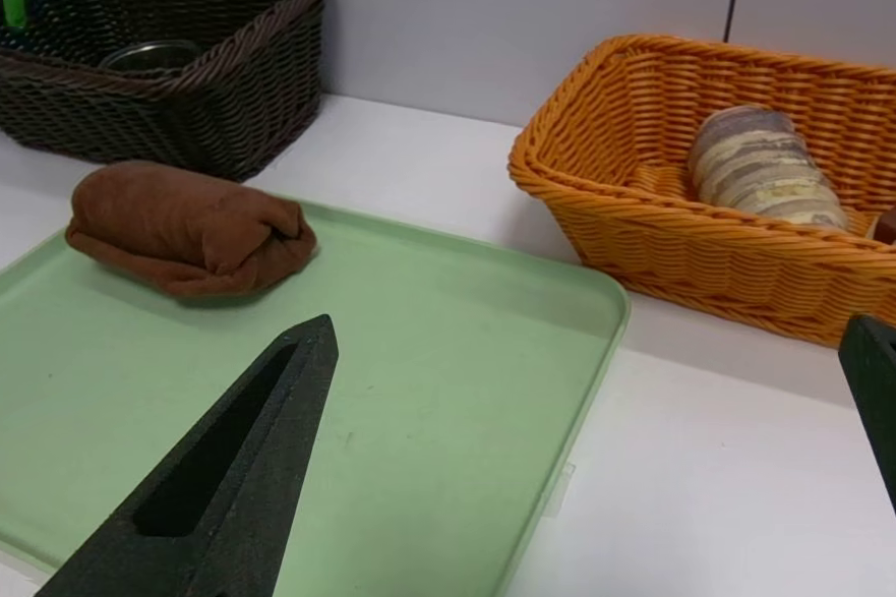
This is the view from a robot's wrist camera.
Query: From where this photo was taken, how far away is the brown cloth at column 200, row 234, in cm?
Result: Approx. 36.6 centimetres.
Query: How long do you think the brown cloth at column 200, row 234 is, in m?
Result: Approx. 0.137 metres.
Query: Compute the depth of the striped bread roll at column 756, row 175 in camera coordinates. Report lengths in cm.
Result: Approx. 38.3 centimetres.
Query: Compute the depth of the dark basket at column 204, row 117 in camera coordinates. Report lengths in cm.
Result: Approx. 43.2 centimetres.
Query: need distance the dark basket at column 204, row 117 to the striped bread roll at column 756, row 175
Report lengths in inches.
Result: Approx. 13.9 inches.
